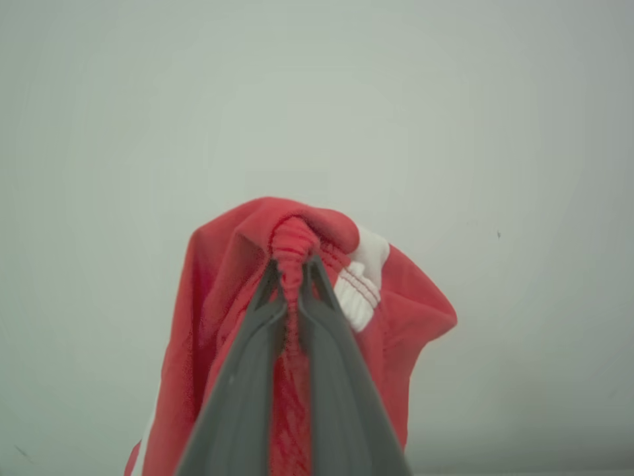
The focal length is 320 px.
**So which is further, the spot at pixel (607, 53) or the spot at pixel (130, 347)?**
the spot at pixel (130, 347)

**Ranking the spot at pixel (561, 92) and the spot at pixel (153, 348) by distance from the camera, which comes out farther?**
the spot at pixel (153, 348)

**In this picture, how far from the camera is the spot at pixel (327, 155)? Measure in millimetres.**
about 424 millimeters

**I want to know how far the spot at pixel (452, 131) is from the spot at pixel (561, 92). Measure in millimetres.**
about 130 millimeters

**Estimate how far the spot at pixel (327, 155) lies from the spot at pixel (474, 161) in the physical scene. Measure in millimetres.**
about 182 millimeters

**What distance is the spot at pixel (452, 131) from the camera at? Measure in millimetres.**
about 413 millimeters

